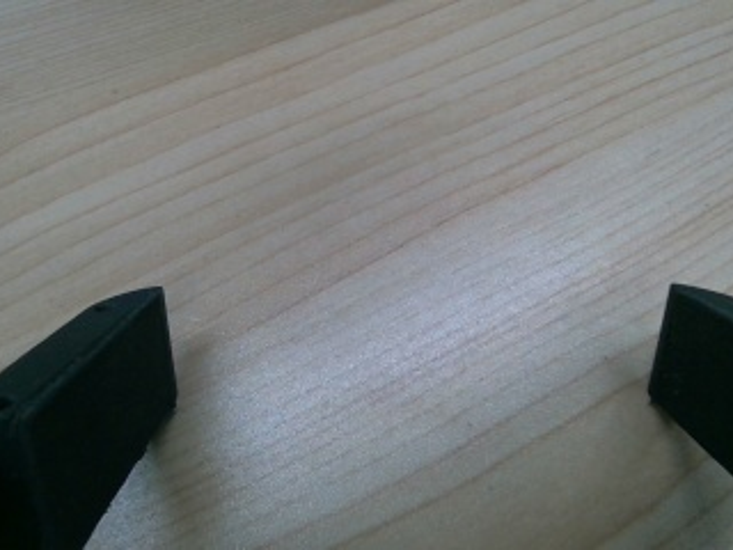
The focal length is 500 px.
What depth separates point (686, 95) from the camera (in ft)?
0.556

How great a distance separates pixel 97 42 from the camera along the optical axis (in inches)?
7.51

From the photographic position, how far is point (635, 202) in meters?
0.151

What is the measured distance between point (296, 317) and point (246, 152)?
0.062 m

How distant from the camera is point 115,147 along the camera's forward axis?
0.165 m

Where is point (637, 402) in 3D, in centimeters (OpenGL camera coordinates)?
(6.7, -3.2, -12.4)

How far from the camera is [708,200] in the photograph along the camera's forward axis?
151mm

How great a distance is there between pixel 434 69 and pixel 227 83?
7.4 centimetres

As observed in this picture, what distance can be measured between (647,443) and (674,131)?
0.103 meters

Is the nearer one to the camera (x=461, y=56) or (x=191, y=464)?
(x=191, y=464)

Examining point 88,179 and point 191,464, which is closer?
point 191,464

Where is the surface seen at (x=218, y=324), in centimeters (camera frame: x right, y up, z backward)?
(-4.0, -1.3, -13.5)

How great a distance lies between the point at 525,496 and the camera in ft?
0.375

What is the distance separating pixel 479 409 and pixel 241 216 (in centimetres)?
8.8

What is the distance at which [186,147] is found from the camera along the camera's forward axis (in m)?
0.164

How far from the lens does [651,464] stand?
4.61 inches

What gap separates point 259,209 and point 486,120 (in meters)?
0.081

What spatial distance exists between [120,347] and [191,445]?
0.054 metres

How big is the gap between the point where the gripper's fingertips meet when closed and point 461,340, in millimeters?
27

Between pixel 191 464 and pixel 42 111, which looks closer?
pixel 191 464

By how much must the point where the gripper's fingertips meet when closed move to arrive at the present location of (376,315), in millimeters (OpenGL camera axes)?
(-5, -3, -22)

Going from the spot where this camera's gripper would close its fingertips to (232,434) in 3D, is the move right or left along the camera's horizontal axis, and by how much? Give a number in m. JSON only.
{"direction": "left", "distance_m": 0.040}

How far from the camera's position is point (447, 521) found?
0.368 feet

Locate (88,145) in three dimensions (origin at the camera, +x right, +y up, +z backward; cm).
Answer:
(-9.4, 4.4, -16.6)

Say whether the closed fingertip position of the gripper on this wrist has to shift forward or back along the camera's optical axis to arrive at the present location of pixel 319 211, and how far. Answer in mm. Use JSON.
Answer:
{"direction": "forward", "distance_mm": 38}
